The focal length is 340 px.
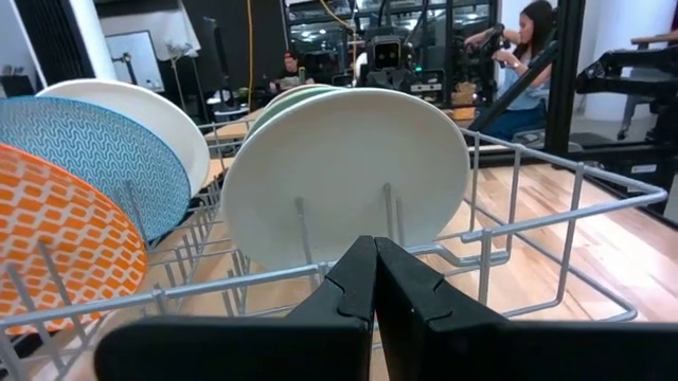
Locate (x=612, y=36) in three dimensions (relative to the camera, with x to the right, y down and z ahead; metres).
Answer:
(2.880, -1.675, 3.611)

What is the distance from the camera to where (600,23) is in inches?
143.49

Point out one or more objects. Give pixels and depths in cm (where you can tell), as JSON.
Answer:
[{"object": "orange patterned plate", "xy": [64, 243]}, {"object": "blue patterned plate", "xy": [106, 159], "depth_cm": 40.4}, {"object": "white plate", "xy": [164, 111]}]

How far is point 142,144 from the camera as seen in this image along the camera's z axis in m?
0.399

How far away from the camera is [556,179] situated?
651 millimetres

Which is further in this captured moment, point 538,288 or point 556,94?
point 556,94

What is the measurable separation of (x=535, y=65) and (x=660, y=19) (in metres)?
4.186

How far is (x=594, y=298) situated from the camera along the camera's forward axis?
13.50 inches

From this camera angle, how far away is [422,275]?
2.99 inches

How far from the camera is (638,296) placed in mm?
353

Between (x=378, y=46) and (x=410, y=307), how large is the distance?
56.7 centimetres

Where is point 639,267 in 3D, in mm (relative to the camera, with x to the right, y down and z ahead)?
(348, 86, 397)

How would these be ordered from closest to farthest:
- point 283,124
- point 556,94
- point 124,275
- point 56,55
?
point 283,124 → point 124,275 → point 556,94 → point 56,55

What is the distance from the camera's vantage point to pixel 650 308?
335 mm

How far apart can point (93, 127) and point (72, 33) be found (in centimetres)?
68.5

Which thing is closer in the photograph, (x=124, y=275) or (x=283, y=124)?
(x=283, y=124)

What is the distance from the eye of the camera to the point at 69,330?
0.347m

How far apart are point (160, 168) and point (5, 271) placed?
0.632 ft
